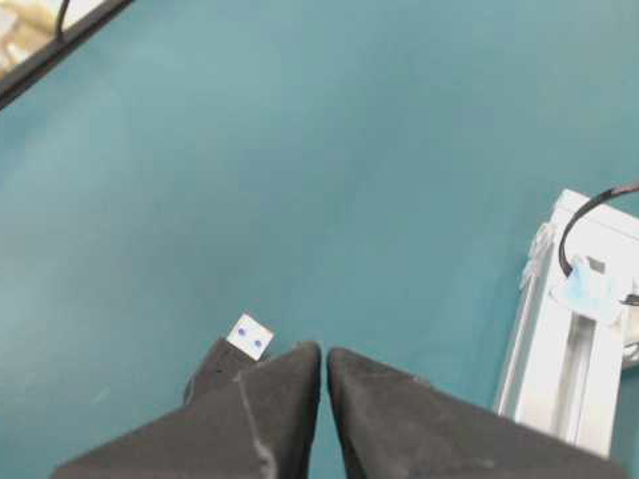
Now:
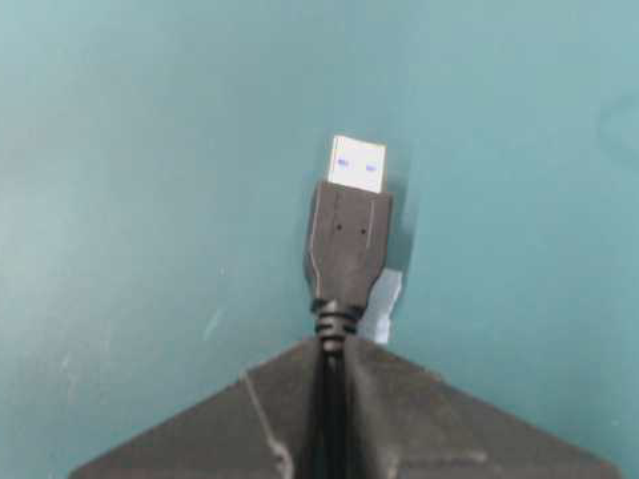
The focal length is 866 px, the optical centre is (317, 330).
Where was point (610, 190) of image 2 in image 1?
hidden
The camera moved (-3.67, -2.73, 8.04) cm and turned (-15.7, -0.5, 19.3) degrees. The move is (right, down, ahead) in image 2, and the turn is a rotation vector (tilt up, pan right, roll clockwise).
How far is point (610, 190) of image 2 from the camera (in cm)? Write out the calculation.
Same point in image 1: hidden, so can't triangulate
Estimated depth ≈ 18.5 cm
